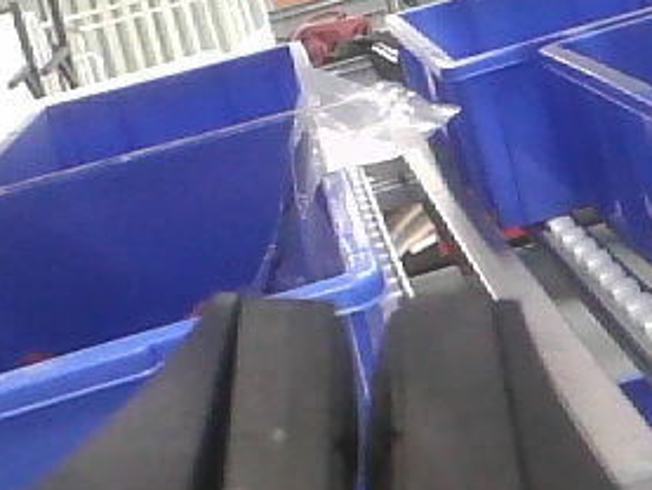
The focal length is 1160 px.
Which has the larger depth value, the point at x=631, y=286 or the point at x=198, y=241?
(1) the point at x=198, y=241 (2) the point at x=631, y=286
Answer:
1
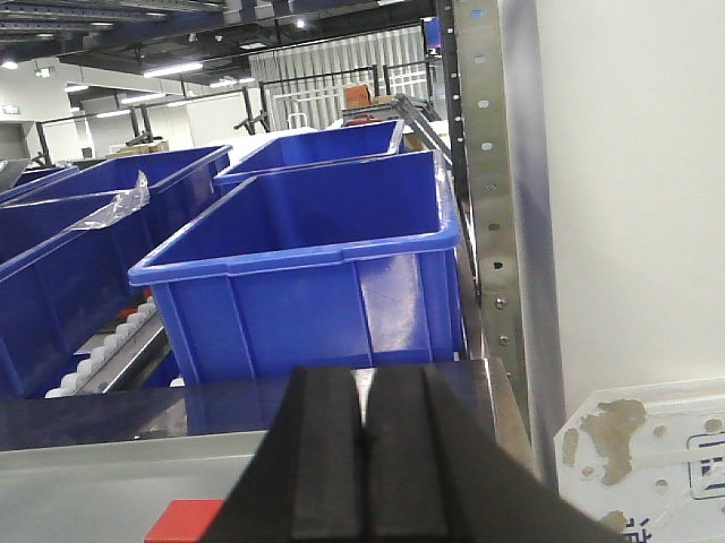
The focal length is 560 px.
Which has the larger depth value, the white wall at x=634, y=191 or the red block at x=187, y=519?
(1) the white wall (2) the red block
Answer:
1
